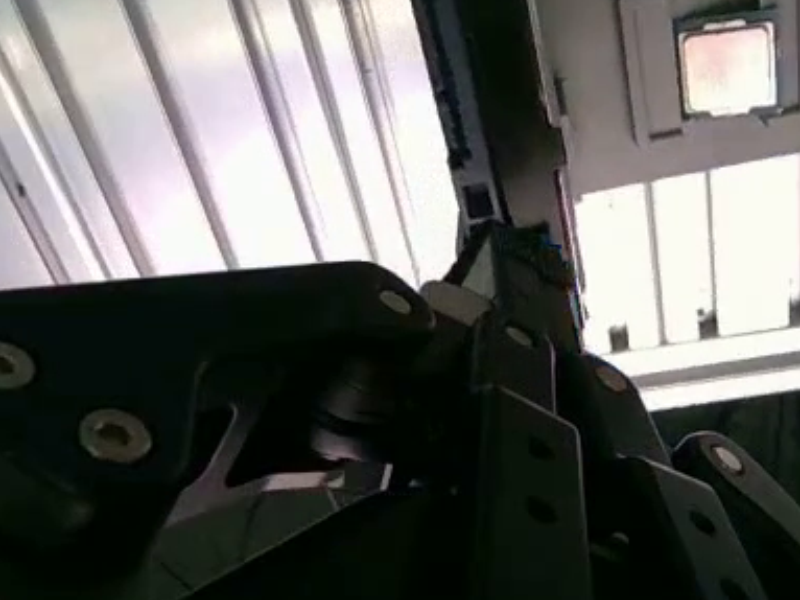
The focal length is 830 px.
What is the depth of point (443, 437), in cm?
10.2
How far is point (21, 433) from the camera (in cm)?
6.8
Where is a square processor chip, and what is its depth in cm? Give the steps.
Pixel: (727, 57)
Edge pixels: (681, 70), (774, 64)
Size in the image = √((774 - 681)² + (70 - 64)²) = 93 px
Physical size ≈ 3.2 cm
Distance from the camera = focal length × physical size / size in the image = 830 × 3.2 / 93 = 28.6 cm
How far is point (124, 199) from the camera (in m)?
0.349
